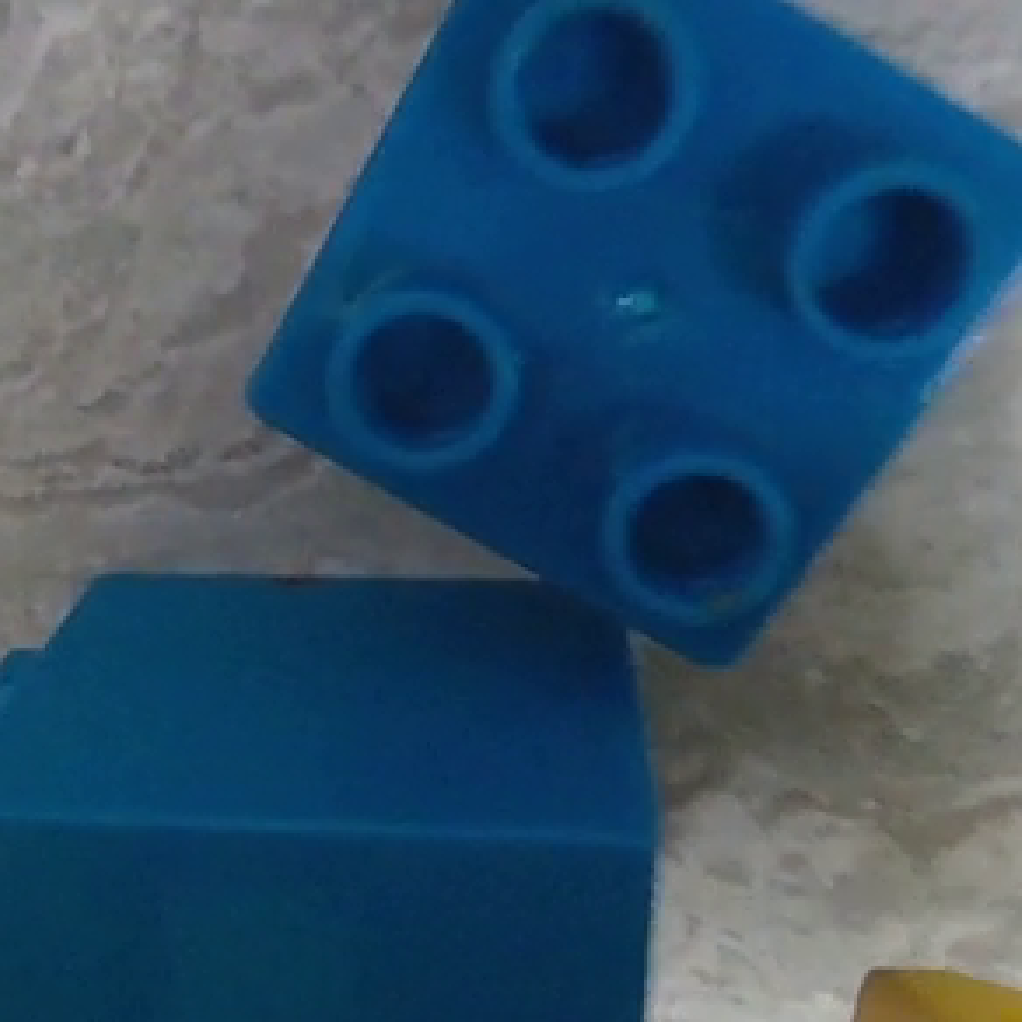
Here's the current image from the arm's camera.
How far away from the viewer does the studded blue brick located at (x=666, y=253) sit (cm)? 7 centimeters
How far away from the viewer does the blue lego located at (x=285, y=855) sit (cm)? 7 centimeters
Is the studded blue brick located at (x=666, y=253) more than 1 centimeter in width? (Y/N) Y
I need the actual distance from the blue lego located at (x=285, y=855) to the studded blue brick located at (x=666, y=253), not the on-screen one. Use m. 0.04 meters
